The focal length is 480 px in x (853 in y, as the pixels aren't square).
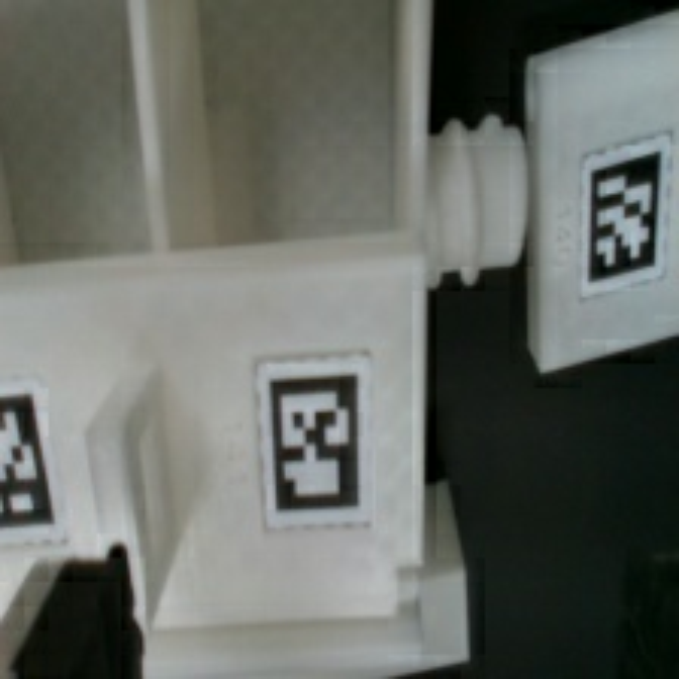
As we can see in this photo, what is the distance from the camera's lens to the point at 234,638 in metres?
0.125

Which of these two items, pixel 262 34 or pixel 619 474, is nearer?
pixel 262 34

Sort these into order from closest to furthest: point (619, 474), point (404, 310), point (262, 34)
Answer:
point (404, 310) < point (262, 34) < point (619, 474)

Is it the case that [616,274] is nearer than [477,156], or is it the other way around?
[477,156]

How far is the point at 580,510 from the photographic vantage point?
18.2 cm

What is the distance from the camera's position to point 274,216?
0.514 ft

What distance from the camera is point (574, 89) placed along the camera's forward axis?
0.138 metres

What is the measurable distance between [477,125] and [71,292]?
11.7 cm

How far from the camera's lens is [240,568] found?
0.395ft

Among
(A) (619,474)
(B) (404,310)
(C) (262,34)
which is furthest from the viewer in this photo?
(A) (619,474)

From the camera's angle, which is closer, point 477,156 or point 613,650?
point 477,156

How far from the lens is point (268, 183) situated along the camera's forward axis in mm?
155

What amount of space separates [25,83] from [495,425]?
16.8 cm

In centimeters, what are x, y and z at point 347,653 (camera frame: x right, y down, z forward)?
(0.1, 4.6, 12.4)

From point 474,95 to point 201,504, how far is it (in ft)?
0.345

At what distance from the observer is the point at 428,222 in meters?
0.120

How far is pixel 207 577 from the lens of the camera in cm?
12.1

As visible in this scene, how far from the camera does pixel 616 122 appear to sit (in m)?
0.140

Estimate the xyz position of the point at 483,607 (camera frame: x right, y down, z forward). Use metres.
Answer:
(0.055, 0.061, 0.191)

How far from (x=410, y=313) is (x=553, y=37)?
8.0cm

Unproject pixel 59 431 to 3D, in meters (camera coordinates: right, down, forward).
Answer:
(-0.067, 0.013, 0.113)

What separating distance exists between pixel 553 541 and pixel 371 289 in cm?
12.1

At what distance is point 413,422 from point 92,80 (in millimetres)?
116
